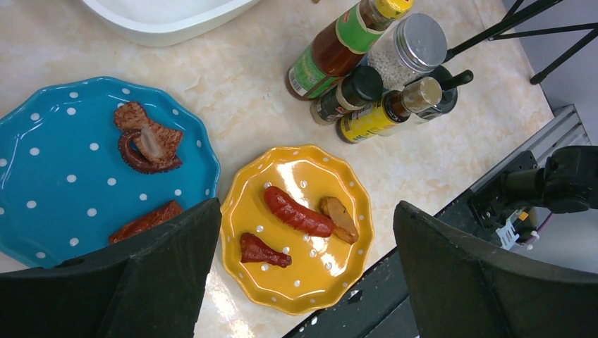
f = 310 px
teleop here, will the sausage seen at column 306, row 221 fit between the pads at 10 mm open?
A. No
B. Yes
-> A.
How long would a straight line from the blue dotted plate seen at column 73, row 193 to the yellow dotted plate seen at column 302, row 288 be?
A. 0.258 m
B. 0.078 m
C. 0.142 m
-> A.
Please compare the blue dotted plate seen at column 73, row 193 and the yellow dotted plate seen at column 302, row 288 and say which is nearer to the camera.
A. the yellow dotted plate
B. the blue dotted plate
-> B.
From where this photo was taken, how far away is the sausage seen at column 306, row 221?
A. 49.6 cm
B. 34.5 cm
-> B.
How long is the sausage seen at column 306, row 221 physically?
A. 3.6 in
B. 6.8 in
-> A.
